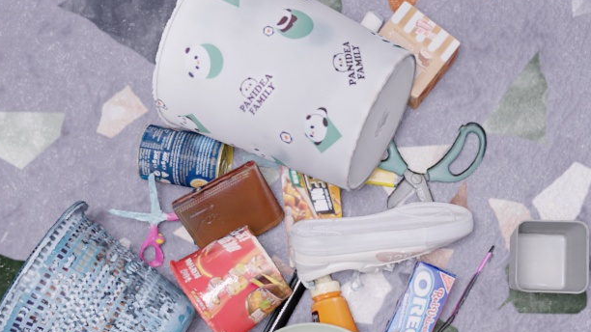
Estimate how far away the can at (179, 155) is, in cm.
117.1
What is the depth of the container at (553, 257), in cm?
113.9
